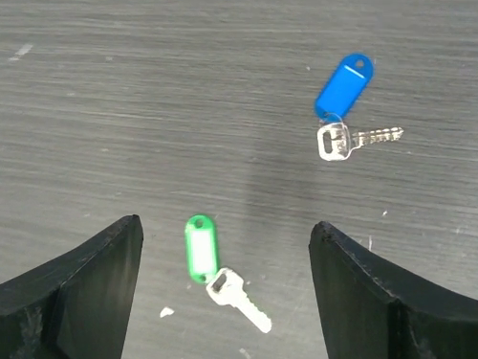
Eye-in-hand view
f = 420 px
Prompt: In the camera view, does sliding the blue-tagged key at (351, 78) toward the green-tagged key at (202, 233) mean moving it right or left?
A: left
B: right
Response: A

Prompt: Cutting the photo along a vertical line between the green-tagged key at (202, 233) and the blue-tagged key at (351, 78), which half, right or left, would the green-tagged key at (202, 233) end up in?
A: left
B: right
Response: A

